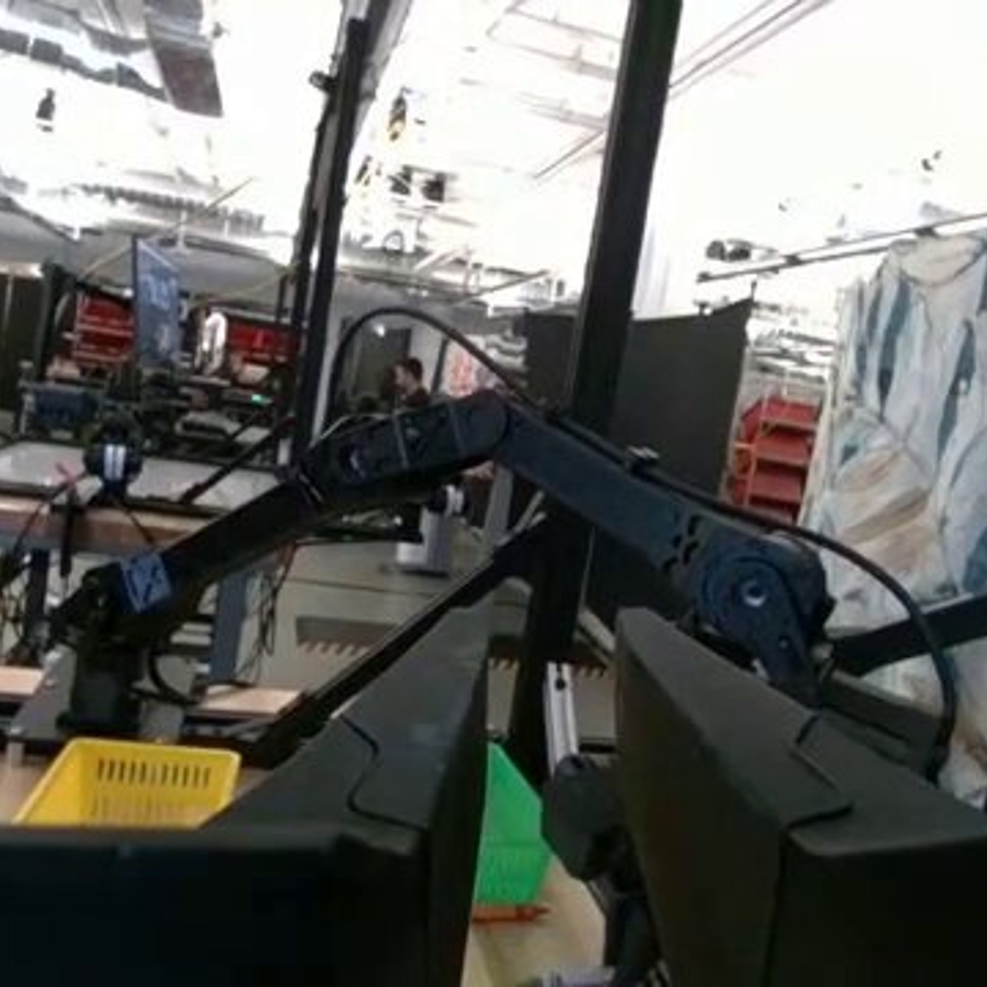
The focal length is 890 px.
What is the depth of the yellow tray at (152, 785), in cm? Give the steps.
True size ≈ 12.0 cm
Edges: (42, 784), (234, 784)
Size in the image = 234 − 42 = 192 px
Distance = focal length × true size ÷ size in the image = 890 × 12.0 ÷ 192 = 55.6 cm
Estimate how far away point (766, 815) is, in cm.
6.1
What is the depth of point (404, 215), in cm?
499.5
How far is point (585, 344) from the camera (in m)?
0.731
